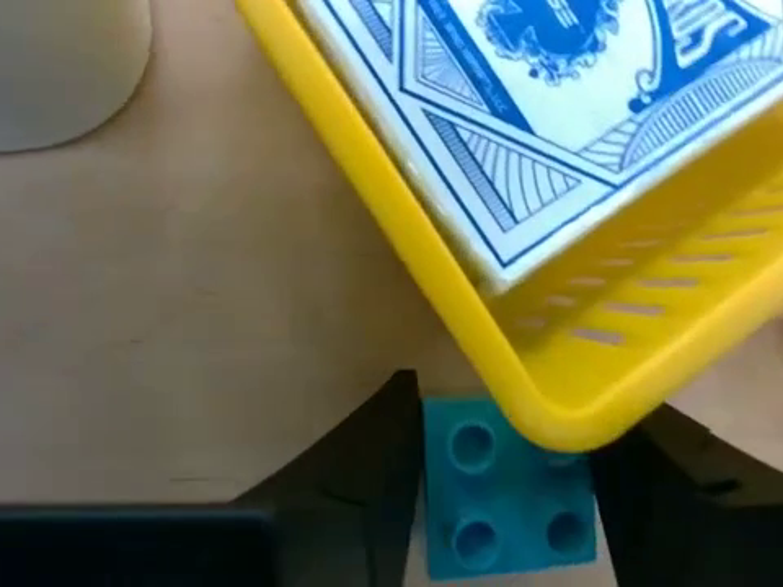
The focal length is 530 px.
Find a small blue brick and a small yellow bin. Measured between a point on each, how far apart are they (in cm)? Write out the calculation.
Small blue brick: pixel (511, 506), depth ≈ 9.0 cm
Small yellow bin: pixel (604, 331), depth ≈ 7.5 cm
Difference across the image ≈ 3.3 cm
Depth difference = 9.0 - 7.5 = 1.5 cm
Total distance = √(difference across the image² + depth difference²) = √(3.3² + 1.5²) = 3.6 cm
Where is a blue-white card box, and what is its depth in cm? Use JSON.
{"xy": [544, 103], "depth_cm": 8.0}
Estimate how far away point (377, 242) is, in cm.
11.4
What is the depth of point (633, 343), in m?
0.067
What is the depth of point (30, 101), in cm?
10.3
